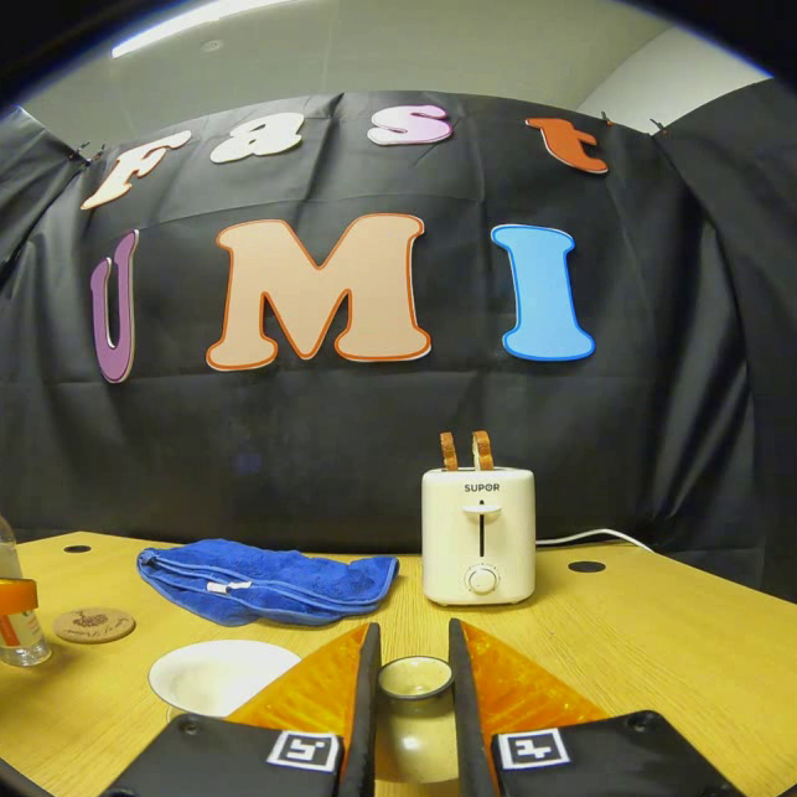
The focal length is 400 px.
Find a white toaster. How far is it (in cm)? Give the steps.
Pixel: (475, 497)
Edge pixels: (422, 519), (534, 519)
Size in the image = 534 - 422 = 112 px
Actual size: about 13.3 cm
Distance = focal length * actual size / size in the image = 400 * 13.3 / 112 = 47.5 cm
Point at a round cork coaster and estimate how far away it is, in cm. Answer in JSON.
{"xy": [101, 624], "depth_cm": 27.6}
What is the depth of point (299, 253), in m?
0.64
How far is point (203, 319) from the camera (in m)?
0.62
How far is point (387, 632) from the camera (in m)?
0.39
